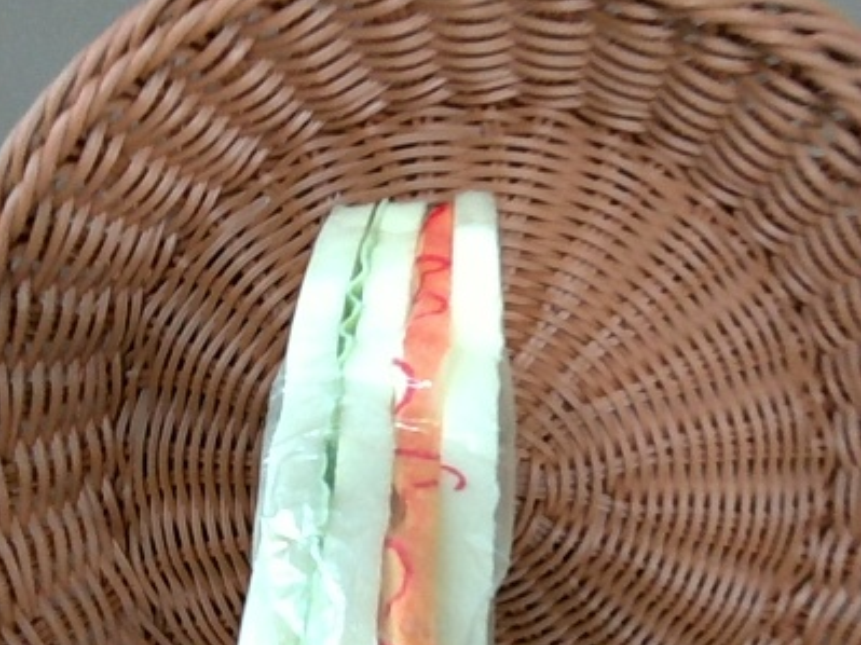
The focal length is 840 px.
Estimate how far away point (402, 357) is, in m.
0.190
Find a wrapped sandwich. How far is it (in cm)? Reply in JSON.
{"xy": [380, 540], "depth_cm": 16.6}
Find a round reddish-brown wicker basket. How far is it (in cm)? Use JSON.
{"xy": [797, 344], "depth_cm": 25.2}
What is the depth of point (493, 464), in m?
0.182
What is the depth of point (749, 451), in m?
0.256
